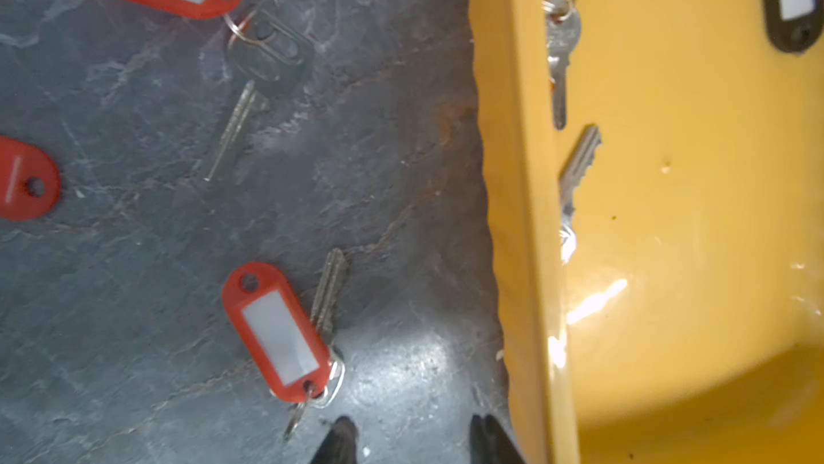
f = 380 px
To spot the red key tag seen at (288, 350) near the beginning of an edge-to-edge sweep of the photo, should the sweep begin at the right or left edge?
left
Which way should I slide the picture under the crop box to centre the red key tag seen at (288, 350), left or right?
right
